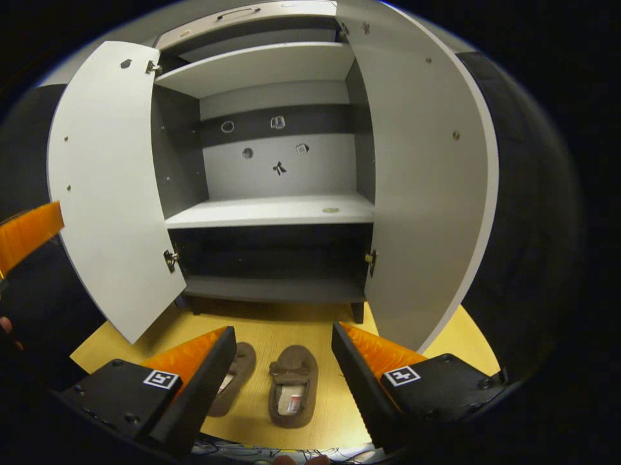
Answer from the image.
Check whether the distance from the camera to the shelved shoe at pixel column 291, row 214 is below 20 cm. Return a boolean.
Shelved shoe not found.
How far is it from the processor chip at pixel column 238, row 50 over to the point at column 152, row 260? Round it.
Not in view.
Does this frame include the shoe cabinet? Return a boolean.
True
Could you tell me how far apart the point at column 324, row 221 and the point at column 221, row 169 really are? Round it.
Roughly 43 cm.
